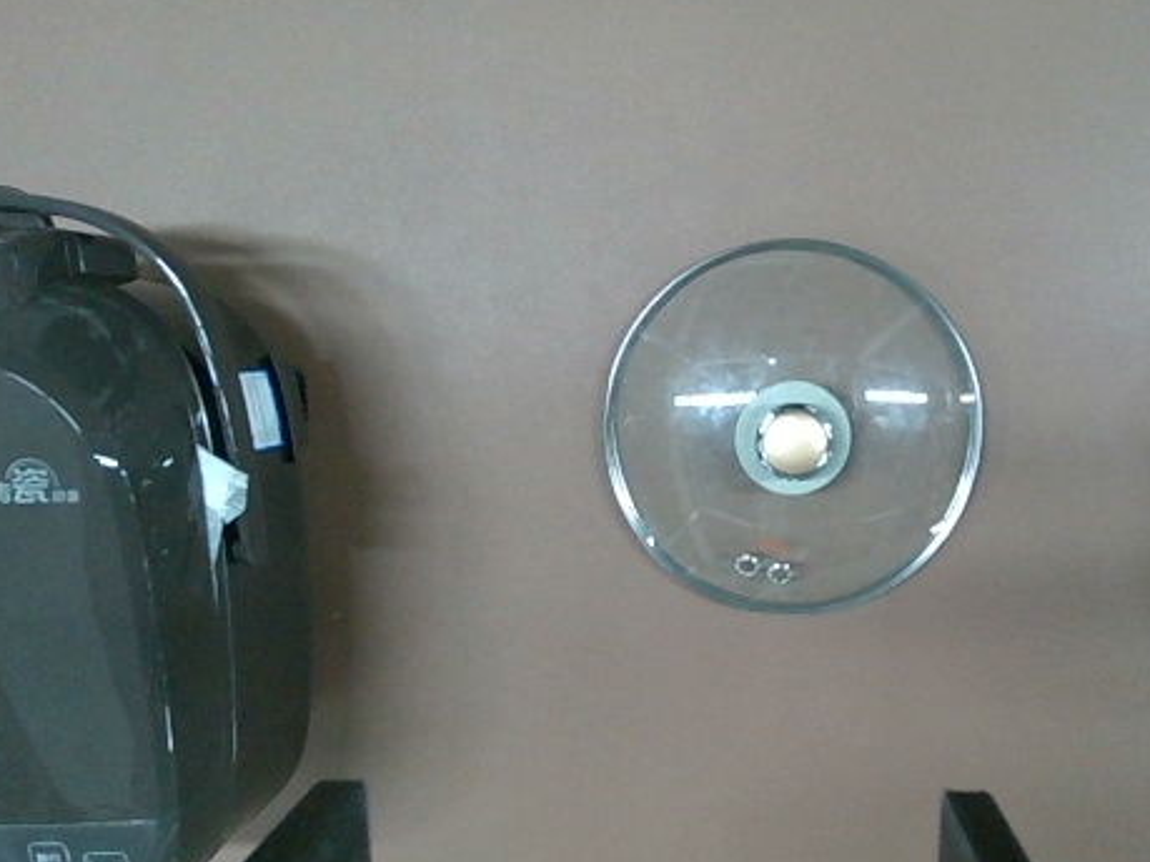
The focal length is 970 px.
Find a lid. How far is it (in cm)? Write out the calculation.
Pixel: (795, 397)
Edges: (605, 425), (980, 425)
Span in the image = 980 - 605 = 375 px
Real span ≈ 24.0 cm
Depth = focal length × real span / span in the image = 970 × 24.0 / 375 = 62.1 cm
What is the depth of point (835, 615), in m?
0.642
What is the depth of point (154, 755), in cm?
47.1
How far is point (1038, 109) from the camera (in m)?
0.593
